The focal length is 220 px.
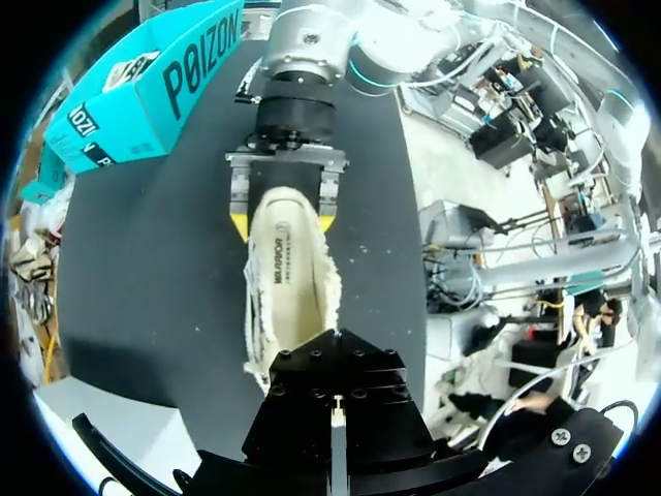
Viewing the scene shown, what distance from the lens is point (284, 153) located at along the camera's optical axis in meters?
0.207

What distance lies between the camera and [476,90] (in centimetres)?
131.5

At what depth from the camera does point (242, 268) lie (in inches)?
9.81

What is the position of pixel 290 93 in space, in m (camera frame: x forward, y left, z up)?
(0.149, 0.040, 0.139)

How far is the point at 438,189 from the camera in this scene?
4.746 ft

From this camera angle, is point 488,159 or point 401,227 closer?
point 401,227

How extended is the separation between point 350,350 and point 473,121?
7.117ft

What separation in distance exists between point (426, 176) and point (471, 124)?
2.750 ft

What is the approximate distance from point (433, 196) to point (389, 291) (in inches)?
52.61

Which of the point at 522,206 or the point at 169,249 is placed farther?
the point at 522,206

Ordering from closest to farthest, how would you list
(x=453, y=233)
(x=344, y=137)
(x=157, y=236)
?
(x=157, y=236), (x=344, y=137), (x=453, y=233)

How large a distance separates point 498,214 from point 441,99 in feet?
4.098

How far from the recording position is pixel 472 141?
161.6 cm

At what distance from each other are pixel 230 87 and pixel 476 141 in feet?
7.042

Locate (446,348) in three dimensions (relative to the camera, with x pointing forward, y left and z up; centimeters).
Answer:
(82.0, -48.9, -42.2)

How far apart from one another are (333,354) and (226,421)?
10.01 inches

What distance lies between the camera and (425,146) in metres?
1.505

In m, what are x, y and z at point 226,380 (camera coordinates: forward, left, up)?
(0.214, 0.137, -0.158)

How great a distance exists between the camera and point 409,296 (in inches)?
12.68

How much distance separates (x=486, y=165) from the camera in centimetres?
188.1

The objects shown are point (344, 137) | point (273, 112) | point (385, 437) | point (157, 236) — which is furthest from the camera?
point (344, 137)

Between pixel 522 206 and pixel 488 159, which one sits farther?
pixel 522 206

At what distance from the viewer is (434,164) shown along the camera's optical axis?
4.901 ft
